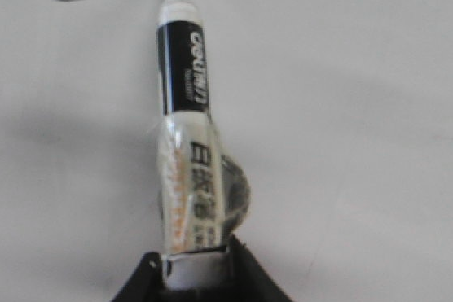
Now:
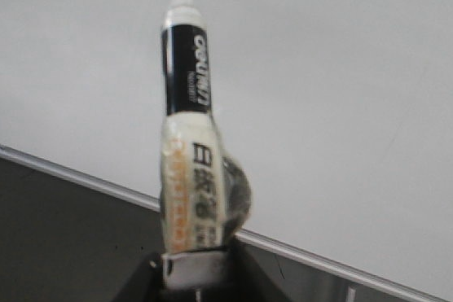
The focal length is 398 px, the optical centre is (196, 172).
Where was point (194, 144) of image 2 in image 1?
moved
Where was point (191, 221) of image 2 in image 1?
moved
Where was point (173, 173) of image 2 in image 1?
moved
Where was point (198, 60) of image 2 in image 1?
moved
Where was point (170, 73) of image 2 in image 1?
moved
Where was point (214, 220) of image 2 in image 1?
moved
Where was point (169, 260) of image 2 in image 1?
on the gripper
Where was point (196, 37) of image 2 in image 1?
moved
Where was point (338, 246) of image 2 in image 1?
out of view
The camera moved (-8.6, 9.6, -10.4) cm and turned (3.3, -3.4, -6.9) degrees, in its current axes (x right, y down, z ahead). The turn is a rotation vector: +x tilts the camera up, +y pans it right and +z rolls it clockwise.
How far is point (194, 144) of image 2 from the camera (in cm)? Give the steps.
Same point in image 1: it moved, so can't triangulate
Estimated depth: about 11.3 cm
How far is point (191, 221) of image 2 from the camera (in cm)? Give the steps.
Same point in image 1: it moved, so can't triangulate
Estimated depth: about 10.7 cm
